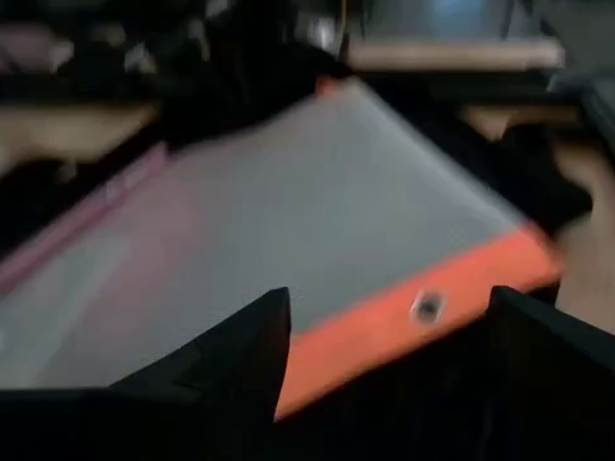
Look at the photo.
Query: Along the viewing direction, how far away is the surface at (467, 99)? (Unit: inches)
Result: 17.8
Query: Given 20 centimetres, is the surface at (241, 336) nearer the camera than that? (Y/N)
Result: Y.
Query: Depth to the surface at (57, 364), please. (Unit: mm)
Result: 282
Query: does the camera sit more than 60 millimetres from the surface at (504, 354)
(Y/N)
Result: Y.
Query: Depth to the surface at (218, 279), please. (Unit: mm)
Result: 289
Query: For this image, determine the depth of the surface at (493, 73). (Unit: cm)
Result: 47.6
